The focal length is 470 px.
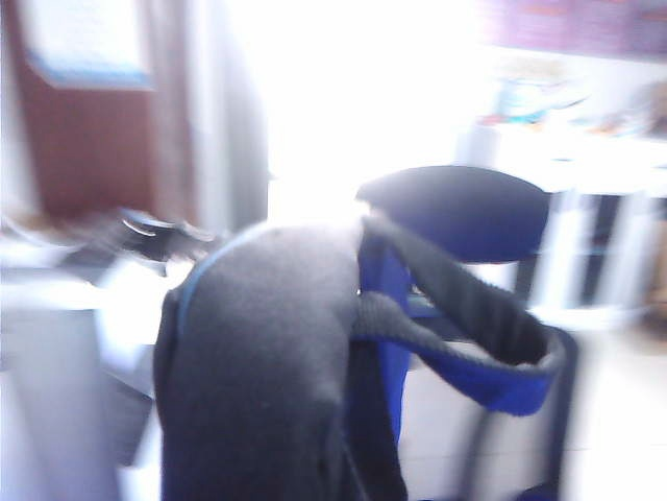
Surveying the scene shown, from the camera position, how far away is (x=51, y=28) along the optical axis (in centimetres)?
107.6

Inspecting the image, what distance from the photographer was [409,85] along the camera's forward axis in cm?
254.3

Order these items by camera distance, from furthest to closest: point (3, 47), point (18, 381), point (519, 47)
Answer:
point (519, 47), point (3, 47), point (18, 381)

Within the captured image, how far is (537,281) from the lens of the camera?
2.774 metres

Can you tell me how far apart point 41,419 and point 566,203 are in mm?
2778

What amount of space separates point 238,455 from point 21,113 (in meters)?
1.398

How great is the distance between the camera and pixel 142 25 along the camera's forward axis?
1127mm

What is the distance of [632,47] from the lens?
253.1 cm

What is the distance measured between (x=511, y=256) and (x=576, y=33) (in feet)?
8.126

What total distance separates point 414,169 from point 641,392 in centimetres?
231.6

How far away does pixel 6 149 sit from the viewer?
3.907 ft

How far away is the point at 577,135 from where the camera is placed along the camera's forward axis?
102.43 inches

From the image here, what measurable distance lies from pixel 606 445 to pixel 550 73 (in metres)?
1.888

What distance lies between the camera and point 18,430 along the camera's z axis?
0.309 meters

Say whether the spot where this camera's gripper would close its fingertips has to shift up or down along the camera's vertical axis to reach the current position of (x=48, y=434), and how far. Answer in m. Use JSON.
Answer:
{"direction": "down", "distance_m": 0.084}

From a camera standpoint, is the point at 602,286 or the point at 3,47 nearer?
the point at 3,47

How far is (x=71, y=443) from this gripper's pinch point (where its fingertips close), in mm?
300

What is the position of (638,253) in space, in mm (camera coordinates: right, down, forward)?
(1688, 8, 2714)

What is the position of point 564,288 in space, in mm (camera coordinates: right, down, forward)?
(1308, 217, 2801)

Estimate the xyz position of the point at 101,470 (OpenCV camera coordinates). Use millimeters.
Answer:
(-169, 153, 333)

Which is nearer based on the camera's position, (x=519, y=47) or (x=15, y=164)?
(x=15, y=164)

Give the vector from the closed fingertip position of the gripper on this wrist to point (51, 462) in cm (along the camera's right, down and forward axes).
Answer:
(-18.9, 10.6, 22.8)

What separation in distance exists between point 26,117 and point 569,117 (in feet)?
8.391

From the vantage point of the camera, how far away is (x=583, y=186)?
2650mm

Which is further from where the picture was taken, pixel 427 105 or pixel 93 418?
pixel 427 105

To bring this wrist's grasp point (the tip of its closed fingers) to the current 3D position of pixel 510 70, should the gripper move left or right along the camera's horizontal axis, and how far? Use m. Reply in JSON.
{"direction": "right", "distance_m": 0.931}

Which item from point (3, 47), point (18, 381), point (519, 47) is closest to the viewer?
point (18, 381)
